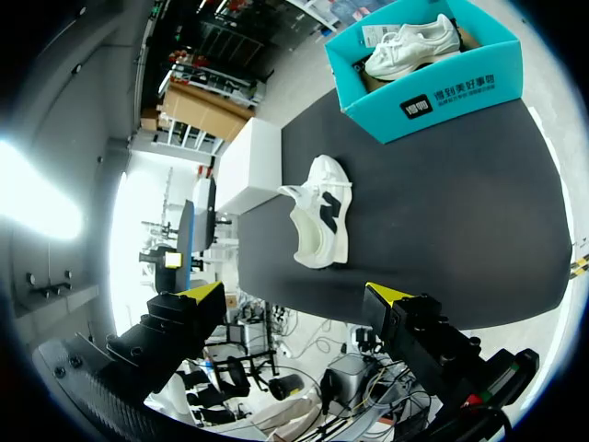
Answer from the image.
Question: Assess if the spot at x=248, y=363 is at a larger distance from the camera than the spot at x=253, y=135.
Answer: yes

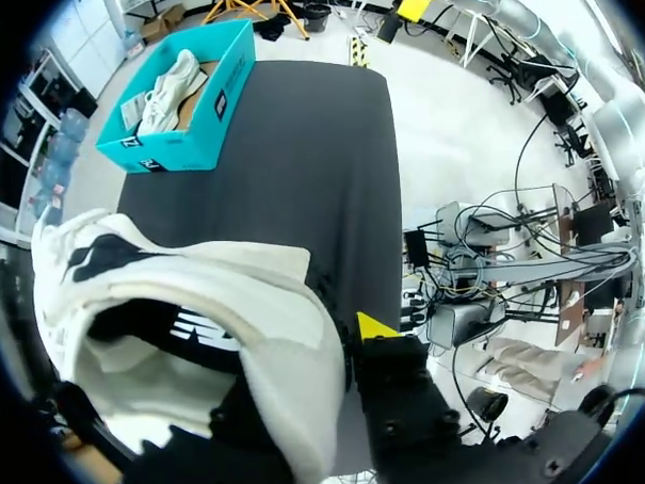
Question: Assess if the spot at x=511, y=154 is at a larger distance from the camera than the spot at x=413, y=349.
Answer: yes

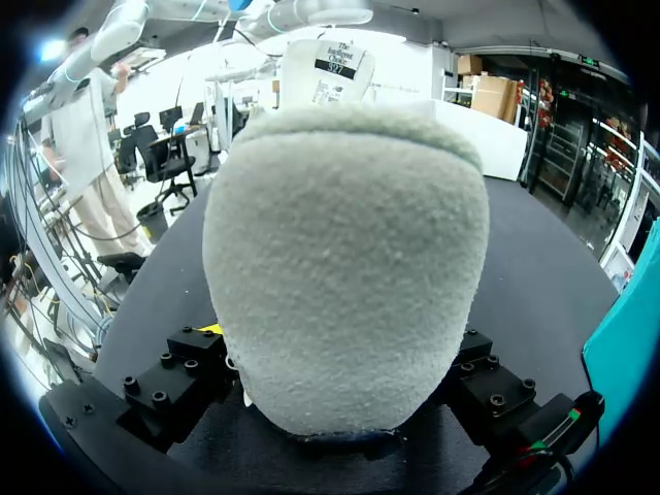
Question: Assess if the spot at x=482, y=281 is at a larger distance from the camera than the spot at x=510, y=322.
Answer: yes

